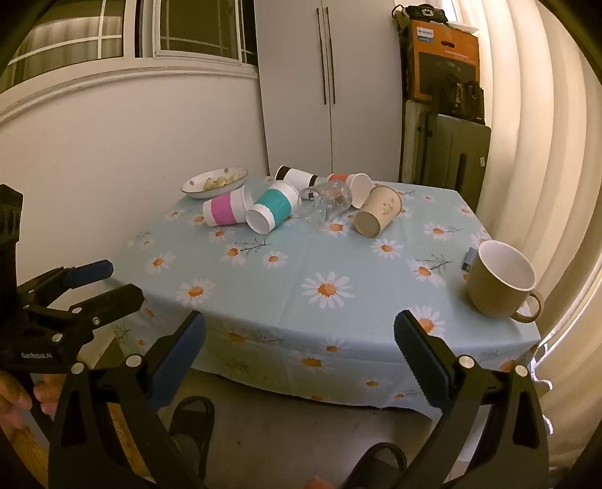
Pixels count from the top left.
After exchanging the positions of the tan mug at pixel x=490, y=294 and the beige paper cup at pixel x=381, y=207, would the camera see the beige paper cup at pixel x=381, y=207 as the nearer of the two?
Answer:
yes
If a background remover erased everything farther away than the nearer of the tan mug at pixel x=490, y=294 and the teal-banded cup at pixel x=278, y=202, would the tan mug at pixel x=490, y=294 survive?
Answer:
yes
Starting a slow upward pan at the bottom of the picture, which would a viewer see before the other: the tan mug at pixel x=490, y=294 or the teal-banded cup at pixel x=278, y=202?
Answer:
the tan mug
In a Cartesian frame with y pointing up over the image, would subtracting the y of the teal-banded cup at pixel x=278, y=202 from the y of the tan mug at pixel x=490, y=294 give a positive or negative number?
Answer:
negative
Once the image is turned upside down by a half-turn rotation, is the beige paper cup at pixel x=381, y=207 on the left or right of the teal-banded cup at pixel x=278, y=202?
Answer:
left
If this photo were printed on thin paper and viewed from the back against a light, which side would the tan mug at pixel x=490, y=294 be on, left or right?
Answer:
left
